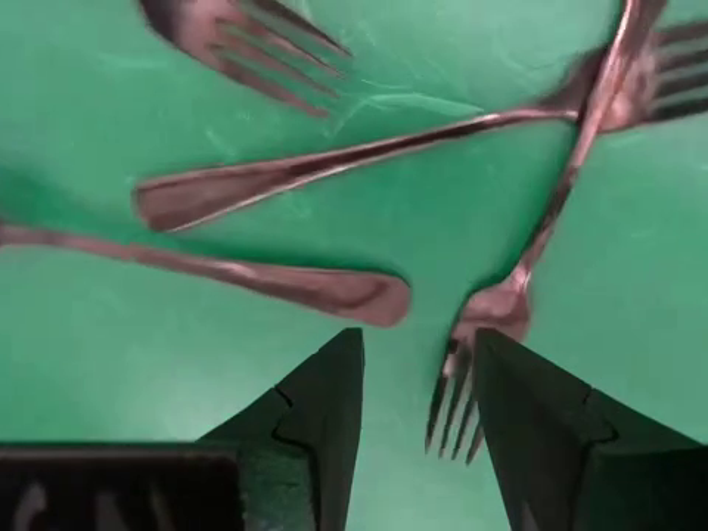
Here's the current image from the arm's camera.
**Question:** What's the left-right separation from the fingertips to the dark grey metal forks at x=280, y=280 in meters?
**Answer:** left: 0.042 metres

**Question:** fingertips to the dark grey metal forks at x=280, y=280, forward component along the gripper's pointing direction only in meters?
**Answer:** around 0.066 metres

